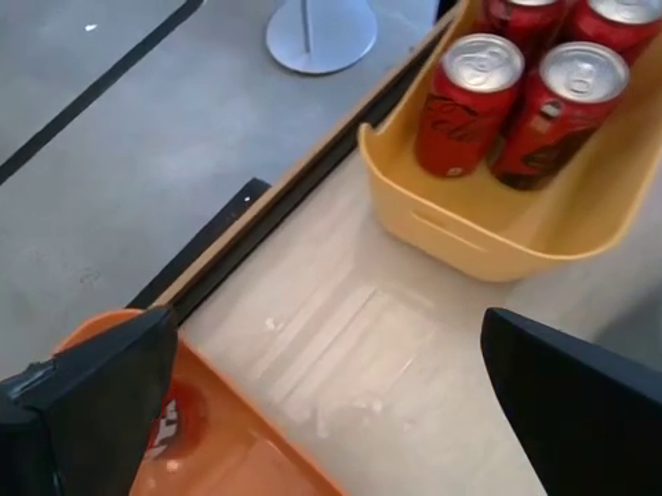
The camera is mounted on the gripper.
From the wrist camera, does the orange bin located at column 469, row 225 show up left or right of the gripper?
right
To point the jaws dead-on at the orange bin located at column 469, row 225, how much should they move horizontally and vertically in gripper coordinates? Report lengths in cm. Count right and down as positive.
11.7, 2.8
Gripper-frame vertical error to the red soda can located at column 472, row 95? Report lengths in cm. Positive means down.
-5.3
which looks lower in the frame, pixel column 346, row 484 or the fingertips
pixel column 346, row 484
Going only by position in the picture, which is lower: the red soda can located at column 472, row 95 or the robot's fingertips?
the robot's fingertips
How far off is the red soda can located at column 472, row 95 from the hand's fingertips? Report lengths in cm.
29.0
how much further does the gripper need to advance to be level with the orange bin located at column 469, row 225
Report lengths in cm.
18.5
